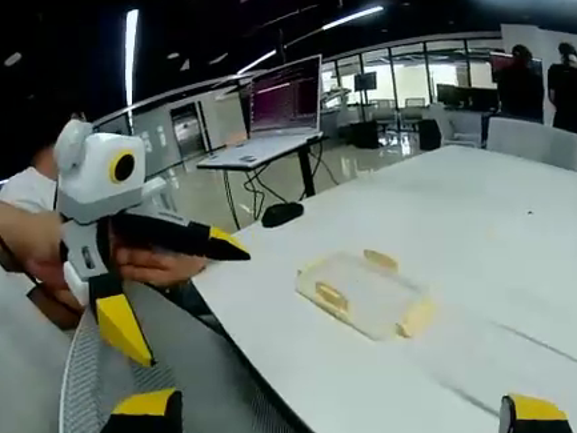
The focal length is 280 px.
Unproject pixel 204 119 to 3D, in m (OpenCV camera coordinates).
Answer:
(-1.834, -2.099, 5.591)

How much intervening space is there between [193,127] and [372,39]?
405.5cm

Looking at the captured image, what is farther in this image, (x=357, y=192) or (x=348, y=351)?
(x=357, y=192)

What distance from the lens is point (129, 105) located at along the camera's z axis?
16.392 feet

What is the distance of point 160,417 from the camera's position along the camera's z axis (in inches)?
2.71

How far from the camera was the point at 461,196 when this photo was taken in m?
0.571

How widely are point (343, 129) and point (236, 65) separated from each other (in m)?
2.864

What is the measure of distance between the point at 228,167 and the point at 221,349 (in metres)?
0.507

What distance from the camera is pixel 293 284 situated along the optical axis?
0.414 meters

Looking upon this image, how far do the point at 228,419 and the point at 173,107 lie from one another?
626.8 cm

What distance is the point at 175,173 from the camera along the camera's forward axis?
18.193 feet

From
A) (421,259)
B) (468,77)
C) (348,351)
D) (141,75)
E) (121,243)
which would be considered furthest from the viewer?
(141,75)

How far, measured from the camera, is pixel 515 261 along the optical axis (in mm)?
323

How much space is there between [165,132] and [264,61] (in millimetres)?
2566

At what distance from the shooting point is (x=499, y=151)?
0.917 metres

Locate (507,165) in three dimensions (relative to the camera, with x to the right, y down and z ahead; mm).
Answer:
(729, -206, 738)

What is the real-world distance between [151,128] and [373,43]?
481.9cm

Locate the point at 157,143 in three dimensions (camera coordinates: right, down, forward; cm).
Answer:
(-281.0, -161.7, 540.9)

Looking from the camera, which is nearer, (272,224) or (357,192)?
(272,224)

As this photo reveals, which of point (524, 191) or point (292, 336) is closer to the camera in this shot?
point (292, 336)

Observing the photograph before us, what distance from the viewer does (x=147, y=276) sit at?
0.822 ft

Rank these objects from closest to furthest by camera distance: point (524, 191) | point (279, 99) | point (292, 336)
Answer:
point (292, 336) → point (524, 191) → point (279, 99)

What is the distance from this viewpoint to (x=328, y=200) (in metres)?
0.699
